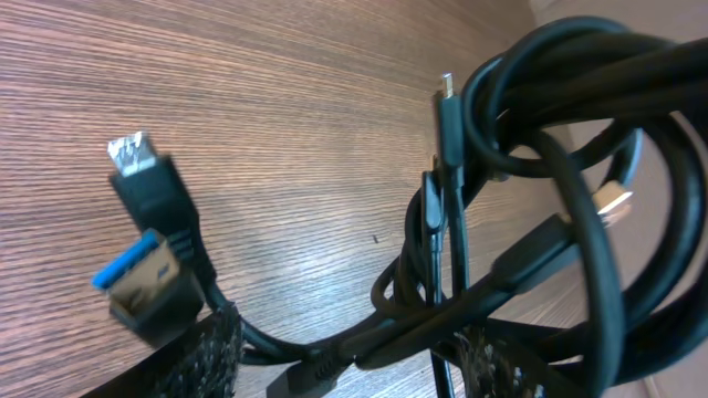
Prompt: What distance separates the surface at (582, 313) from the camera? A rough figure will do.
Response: 20 in

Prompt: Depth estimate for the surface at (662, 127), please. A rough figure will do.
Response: 3 in

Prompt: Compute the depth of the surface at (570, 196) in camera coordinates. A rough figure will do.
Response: 3 in

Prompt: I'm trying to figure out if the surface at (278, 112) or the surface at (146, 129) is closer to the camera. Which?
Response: the surface at (146, 129)

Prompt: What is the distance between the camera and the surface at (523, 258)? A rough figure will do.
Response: 3 in

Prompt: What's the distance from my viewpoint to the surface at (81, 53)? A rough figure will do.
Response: 7 in

